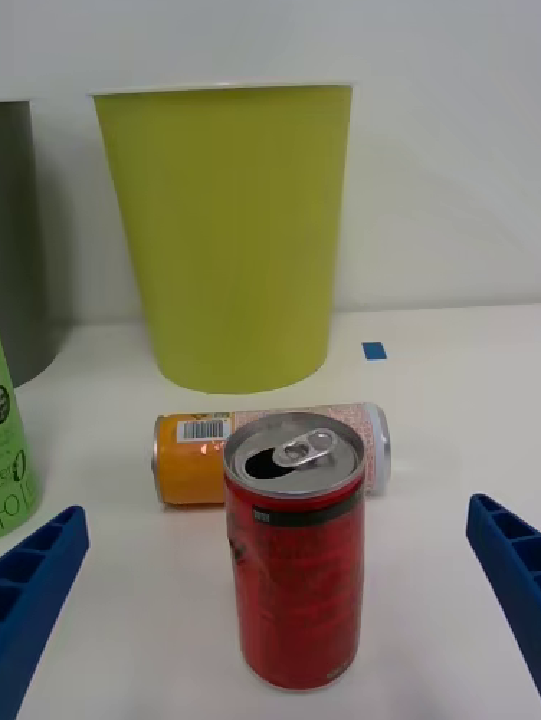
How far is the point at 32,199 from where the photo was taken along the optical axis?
46.7 cm

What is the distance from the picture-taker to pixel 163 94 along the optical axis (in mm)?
347

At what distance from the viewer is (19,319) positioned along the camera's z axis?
47.3 centimetres

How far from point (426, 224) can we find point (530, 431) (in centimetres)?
26.4

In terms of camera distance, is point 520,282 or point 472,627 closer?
point 472,627

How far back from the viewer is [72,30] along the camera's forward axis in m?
0.485

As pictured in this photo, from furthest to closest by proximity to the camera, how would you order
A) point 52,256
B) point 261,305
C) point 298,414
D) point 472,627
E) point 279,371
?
point 52,256
point 279,371
point 261,305
point 472,627
point 298,414

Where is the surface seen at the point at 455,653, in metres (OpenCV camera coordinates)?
(0.080, 0.128, 0.244)

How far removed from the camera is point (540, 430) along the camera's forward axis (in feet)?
1.292

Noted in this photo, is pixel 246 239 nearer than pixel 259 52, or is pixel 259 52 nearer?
pixel 246 239

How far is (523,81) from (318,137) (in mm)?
265

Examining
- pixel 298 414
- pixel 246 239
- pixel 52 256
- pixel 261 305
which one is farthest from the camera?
pixel 52 256

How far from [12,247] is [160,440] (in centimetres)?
23.5

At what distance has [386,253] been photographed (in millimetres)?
589

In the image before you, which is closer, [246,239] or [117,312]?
[246,239]

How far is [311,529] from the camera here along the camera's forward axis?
0.620ft

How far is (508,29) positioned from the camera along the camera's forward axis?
494 millimetres

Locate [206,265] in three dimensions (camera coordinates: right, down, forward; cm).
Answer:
(-4.6, -6.9, 40.7)

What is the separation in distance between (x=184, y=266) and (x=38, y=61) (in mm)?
258

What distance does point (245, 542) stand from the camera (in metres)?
0.202

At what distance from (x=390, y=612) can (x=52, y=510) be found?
0.203m

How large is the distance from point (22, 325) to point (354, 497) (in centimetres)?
37.9

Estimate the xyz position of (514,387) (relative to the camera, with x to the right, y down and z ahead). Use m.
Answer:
(0.196, 0.022, 0.450)
